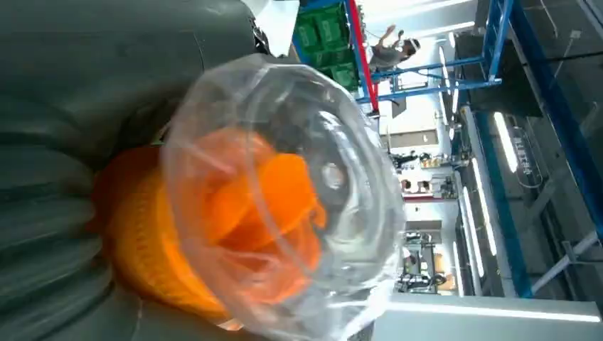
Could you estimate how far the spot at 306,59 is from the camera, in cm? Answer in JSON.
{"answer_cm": 275.8}
